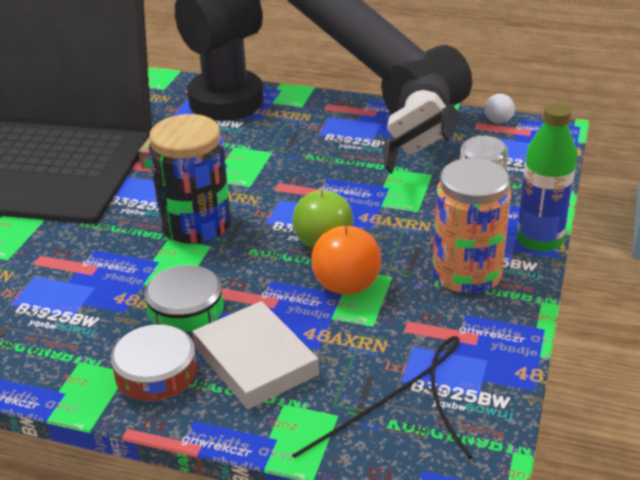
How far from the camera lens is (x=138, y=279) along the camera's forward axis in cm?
114.0

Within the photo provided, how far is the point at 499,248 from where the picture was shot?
3.525ft

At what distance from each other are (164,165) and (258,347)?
26.0cm

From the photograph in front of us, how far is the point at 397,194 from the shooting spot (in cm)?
127.2

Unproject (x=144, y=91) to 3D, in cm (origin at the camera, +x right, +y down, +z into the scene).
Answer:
(-24.8, -21.0, 137.0)

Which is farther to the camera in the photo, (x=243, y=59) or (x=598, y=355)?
(x=598, y=355)

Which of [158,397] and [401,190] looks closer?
[158,397]

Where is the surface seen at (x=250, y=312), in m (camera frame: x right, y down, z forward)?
(-0.075, 0.079, 1.050)

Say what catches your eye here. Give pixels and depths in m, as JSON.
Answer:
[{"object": "jar", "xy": [190, 178], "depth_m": 1.131}]

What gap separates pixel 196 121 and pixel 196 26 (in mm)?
262

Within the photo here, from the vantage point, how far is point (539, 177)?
1.109m

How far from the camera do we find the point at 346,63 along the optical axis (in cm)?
328.4

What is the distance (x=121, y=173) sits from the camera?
1.307 m

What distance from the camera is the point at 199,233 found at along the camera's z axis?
3.866ft

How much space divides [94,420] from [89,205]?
37.1 centimetres

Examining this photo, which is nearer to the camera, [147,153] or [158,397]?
[158,397]

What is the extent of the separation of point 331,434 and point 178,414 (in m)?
0.155

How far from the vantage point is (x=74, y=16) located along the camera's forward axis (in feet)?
4.401
